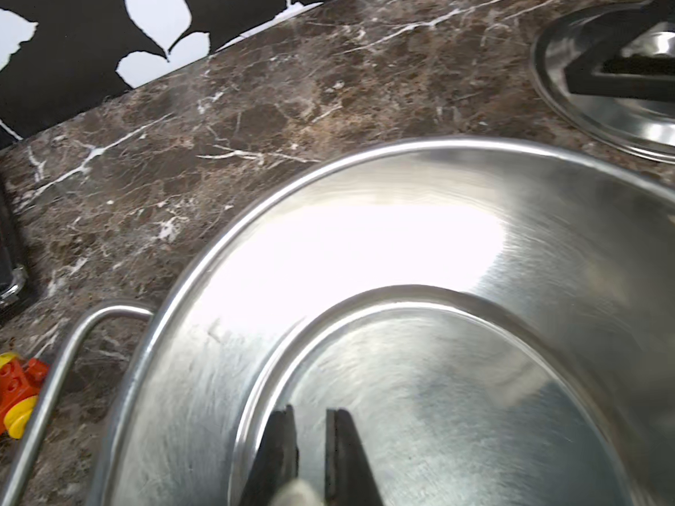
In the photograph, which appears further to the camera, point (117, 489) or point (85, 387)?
point (85, 387)

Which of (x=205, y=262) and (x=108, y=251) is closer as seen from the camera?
(x=205, y=262)

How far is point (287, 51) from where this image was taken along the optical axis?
0.508m

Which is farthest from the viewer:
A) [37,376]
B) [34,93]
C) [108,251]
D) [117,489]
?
[34,93]

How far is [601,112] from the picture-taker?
1.346ft

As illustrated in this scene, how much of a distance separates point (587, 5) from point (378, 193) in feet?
1.732

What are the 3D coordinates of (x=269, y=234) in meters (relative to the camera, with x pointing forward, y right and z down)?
(0.190, -0.035, -0.009)

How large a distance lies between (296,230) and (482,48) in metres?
0.422

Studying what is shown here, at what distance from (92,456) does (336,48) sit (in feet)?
1.615

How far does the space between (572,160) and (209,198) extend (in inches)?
12.83

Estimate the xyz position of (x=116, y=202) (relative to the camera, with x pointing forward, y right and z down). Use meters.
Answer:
(0.398, -0.242, -0.053)

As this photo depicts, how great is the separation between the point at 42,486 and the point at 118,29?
476 millimetres

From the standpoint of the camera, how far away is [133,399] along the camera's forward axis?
14.2cm

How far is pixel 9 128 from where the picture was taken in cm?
46.8

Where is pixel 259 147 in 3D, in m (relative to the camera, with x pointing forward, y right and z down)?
(0.424, -0.090, -0.114)

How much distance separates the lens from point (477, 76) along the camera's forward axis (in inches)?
18.03

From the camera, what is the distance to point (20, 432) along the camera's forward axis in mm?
281

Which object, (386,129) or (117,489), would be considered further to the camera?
(386,129)

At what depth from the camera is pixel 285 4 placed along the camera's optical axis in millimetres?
568

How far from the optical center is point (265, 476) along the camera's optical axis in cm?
7.4

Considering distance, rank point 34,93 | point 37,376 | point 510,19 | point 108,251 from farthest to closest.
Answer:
1. point 510,19
2. point 34,93
3. point 108,251
4. point 37,376

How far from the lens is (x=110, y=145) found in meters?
0.441

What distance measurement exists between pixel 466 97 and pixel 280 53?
0.837ft
